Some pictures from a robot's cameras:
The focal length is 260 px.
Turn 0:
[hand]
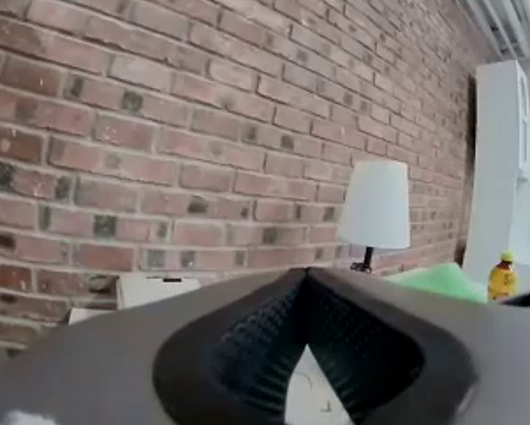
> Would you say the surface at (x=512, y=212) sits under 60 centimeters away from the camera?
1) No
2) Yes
1) No
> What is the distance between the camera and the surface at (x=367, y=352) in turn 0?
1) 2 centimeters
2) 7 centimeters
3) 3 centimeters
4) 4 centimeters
2) 7 centimeters
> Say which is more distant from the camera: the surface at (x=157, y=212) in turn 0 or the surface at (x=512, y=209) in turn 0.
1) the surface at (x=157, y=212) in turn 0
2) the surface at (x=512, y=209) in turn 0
2) the surface at (x=512, y=209) in turn 0
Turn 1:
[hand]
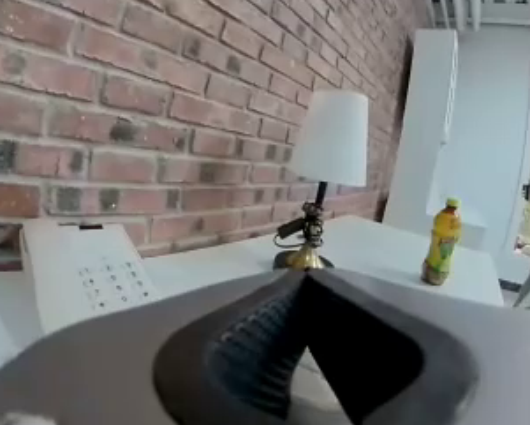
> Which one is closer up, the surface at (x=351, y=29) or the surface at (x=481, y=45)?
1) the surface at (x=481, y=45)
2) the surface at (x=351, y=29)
2) the surface at (x=351, y=29)
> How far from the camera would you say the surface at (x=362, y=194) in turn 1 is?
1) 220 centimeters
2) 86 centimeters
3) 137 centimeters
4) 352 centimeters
3) 137 centimeters
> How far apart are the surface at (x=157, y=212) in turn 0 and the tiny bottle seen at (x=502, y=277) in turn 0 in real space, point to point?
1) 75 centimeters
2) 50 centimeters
1) 75 centimeters
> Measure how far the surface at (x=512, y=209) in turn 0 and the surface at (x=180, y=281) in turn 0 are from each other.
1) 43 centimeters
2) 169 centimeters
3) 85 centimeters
2) 169 centimeters
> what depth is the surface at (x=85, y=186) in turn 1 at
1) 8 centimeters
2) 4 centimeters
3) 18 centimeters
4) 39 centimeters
4) 39 centimeters
